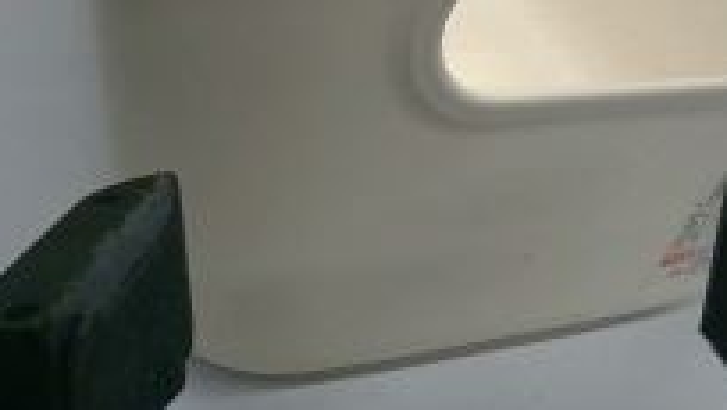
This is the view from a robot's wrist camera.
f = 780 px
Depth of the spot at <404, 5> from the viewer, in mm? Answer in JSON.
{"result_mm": 104}
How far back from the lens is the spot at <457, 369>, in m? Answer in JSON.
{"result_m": 0.187}
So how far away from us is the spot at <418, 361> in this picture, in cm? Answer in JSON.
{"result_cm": 18.7}
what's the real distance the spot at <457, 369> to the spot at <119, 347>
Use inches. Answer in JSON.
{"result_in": 4.7}
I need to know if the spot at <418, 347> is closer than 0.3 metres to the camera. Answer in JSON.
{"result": true}
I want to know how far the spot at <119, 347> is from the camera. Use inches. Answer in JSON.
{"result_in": 3.2}
